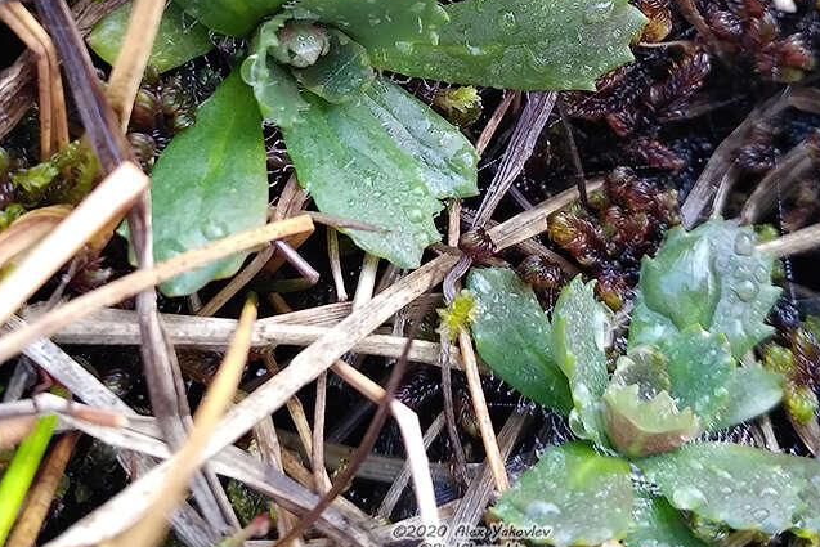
range to the rosette of green leaves at [332, 50]: 8 cm
